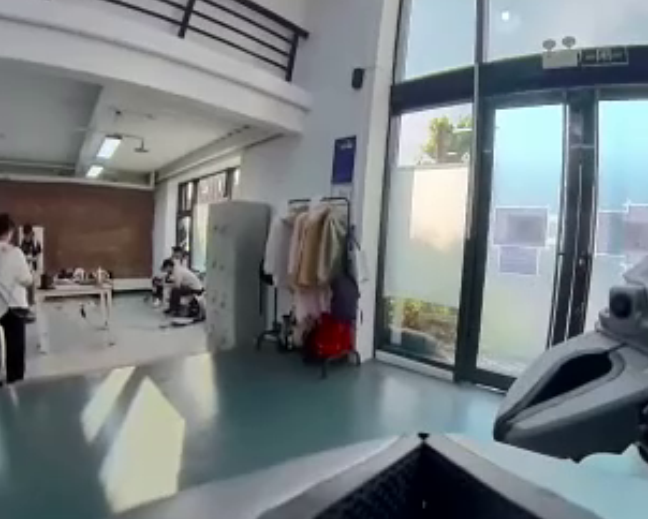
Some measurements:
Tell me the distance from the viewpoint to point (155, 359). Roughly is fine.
It's roughly 303 cm from the lens.

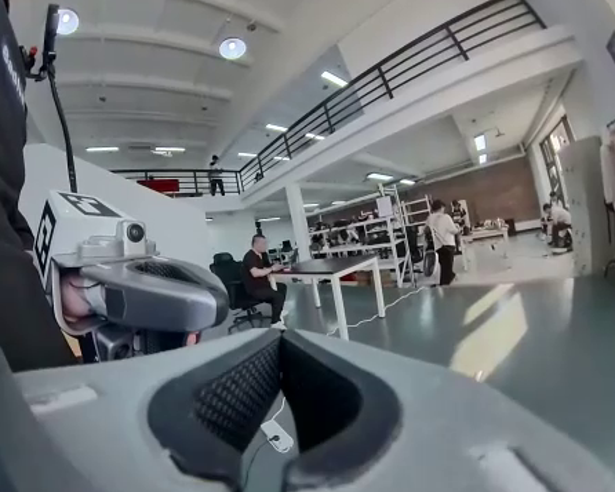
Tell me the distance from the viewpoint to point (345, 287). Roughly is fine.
It's roughly 415 cm from the lens.

